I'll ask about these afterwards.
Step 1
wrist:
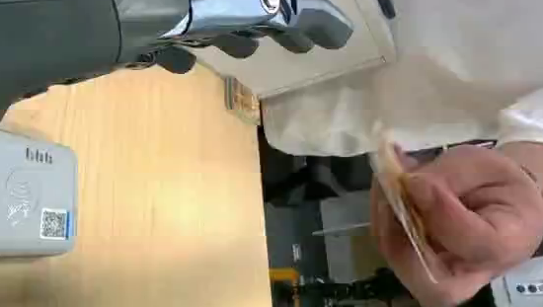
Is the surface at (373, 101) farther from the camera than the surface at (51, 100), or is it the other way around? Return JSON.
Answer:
{"value": "surface at (373, 101)"}
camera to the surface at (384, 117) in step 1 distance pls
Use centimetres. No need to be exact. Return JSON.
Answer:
{"value_cm": 66}
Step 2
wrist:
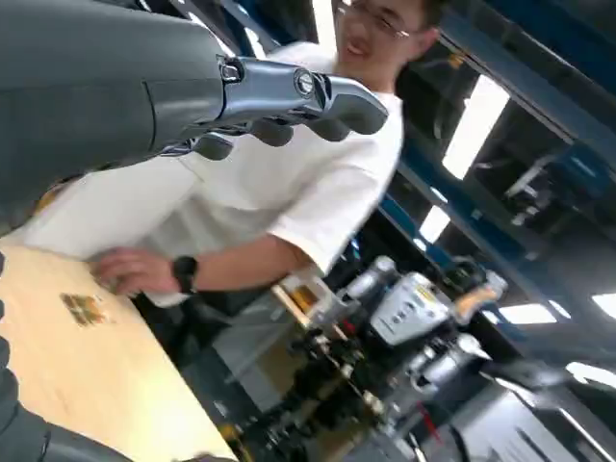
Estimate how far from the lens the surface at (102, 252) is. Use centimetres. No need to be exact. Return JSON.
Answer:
{"value_cm": 65}
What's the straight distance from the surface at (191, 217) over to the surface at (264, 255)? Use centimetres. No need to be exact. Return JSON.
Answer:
{"value_cm": 16}
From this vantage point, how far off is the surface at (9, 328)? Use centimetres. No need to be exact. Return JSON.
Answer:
{"value_cm": 40}
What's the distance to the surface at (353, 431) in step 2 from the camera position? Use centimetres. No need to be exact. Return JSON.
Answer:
{"value_cm": 247}
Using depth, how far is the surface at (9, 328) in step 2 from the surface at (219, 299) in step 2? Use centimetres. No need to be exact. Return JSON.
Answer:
{"value_cm": 93}
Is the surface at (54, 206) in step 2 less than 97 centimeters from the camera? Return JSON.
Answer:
{"value": true}
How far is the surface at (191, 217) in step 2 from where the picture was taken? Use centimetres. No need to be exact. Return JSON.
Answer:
{"value_cm": 74}
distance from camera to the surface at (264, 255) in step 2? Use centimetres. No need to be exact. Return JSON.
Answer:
{"value_cm": 69}
